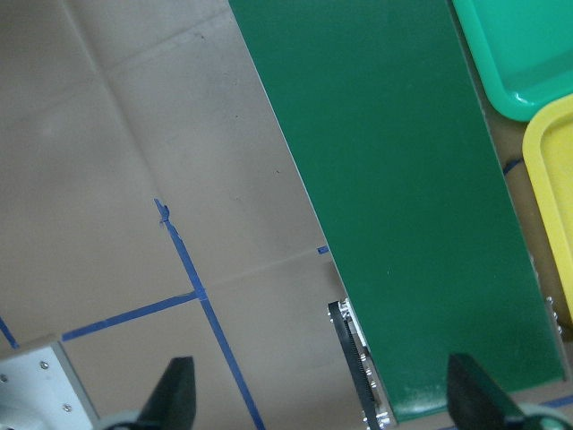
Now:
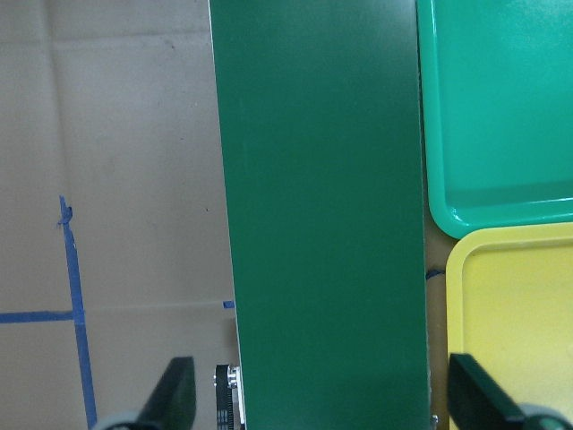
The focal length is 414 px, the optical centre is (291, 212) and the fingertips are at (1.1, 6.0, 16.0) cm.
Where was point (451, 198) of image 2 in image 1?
[509, 82]
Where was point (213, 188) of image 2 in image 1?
[277, 150]
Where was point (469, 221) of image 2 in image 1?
[535, 99]
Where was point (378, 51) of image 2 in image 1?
out of view
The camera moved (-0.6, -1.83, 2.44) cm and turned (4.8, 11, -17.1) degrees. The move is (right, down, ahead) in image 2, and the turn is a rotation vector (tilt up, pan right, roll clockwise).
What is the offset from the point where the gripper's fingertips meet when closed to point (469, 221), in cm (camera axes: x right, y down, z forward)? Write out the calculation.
In image 1: (535, 99)
Lens distortion: small
With the camera's turn undone = (535, 99) rotated by (-4.8, -11, 17.1) degrees = (451, 201)
Disparity in y = 201 - 221 = -20 px
Pixels from centre = 201 - 212 = -11 px
Depth = (focal length × move down - pixels from centre × move ahead) / disparity = (414 × (-1.83) - (-11) × 2.44) / (-20) = (-757.62 - (-26.84)) / (-20) = -730.78 / (-20) = 36.5 cm
Right of the camera = (x - centre x) × depth / focal length = (469 - 291) × 36.5 / 414 = 15.7 cm
Down from the camera = (y - centre y) × depth / focal length = (221 - 212) × 36.5 / 414 = 0.8 cm
Offset = (right, down, depth) - fingertips = (15.7, 0.8, 36.5) - (1.1, 6.0, 16.0) = (14.6, -5.2, 20.5) cm
Between the fingers? no
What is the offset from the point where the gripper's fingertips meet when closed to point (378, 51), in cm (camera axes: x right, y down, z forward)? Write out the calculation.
In image 1: out of view, so can't triangulate
Depth by eye ≈ 29.9 cm
Right of the camera = (x - centre x) × depth / focal length = (378 - 291) × 29.9 / 414 = 6.3 cm
Down from the camera = (y - centre y) × depth / focal length = (51 - 212) × 29.9 / 414 = -11.6 cm
Offset = (right, down, depth) - fingertips = (6.3, -11.6, 29.9) - (1.1, 6.0, 16.0) = (5.2, -17.6, 13.9) cm
Between the fingers? no
